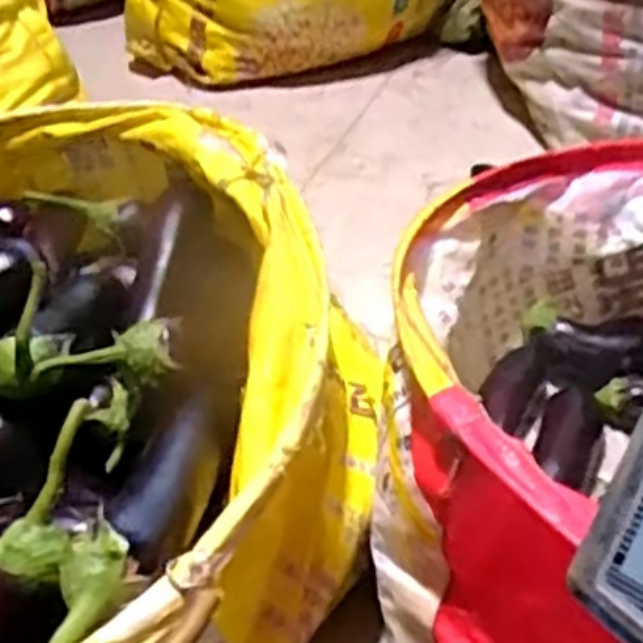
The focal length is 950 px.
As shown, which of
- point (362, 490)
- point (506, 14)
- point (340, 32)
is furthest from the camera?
point (340, 32)

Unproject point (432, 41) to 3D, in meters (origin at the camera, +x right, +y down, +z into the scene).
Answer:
(0.168, -0.424, 1.410)

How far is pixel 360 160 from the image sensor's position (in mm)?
1232

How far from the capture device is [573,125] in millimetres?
1146

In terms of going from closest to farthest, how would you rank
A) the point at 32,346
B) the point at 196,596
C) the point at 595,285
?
the point at 196,596 < the point at 32,346 < the point at 595,285

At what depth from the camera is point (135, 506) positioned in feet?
1.76

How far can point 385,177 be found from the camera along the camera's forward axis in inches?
46.93

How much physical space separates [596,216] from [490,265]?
0.11 meters

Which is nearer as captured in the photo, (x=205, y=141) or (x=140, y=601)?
(x=140, y=601)

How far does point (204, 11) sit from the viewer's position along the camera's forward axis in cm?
130.8

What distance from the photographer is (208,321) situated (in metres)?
0.69

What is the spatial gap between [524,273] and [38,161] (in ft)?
1.58

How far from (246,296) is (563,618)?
1.012 ft

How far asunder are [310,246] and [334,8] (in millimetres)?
718

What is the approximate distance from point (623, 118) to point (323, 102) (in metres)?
0.45

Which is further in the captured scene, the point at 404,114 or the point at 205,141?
the point at 404,114

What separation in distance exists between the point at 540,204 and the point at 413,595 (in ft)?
1.35

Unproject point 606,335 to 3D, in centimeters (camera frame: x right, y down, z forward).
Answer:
(28.0, 1.4, 92.8)

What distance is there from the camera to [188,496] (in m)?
0.57

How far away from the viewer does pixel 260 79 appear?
140.7cm

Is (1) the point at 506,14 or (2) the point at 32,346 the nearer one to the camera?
(2) the point at 32,346

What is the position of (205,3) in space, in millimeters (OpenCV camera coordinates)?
(-164, -450, 1321)

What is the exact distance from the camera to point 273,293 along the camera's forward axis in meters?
0.67
